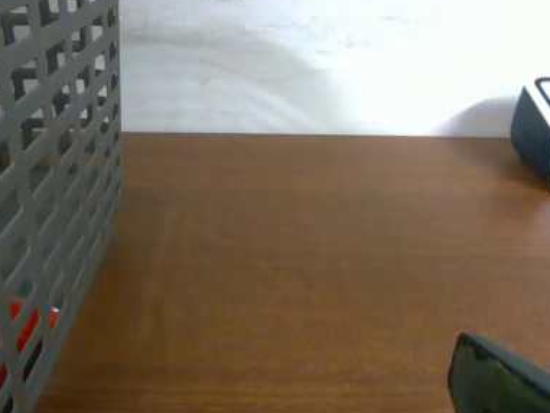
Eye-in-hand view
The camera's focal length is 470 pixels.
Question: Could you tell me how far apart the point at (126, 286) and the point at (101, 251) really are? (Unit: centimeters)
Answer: ~3.3 centimetres.

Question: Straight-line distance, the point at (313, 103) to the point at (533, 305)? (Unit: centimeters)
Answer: ~35.0 centimetres.

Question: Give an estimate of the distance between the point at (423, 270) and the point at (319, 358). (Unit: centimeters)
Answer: ~13.1 centimetres.

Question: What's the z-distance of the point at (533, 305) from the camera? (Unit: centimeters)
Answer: ~36.4 centimetres.

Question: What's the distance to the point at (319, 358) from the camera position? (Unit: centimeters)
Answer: ~31.0 centimetres.

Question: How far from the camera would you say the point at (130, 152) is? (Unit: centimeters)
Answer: ~55.7 centimetres.

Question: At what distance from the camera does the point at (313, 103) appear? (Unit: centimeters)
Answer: ~61.2 centimetres.

